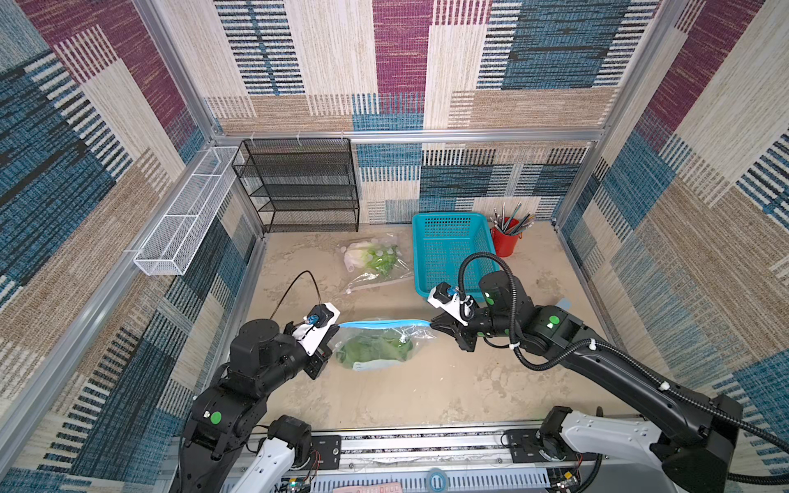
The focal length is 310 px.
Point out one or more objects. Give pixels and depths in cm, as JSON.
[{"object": "red pen cup", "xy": [506, 242], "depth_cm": 109.4}, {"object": "black wire shelf rack", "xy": [315, 177], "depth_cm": 110.0}, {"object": "white wire mesh tray", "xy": [173, 246], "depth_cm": 71.8}]
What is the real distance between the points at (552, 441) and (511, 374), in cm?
22.3
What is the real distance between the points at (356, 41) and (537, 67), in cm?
47.8
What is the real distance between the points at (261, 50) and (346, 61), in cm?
21.0
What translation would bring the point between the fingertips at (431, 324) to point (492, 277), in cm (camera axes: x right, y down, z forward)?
9.6, -11.5, -13.6
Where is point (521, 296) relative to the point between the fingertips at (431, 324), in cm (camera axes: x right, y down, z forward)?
13.8, -8.6, -16.4
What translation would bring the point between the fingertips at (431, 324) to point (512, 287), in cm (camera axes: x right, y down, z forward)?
11.7, -10.2, -17.9
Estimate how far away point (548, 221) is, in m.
1.259
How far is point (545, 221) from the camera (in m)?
1.262
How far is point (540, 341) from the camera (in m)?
0.503
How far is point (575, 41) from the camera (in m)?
0.781
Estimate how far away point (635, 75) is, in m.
0.824
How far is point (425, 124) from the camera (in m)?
0.952
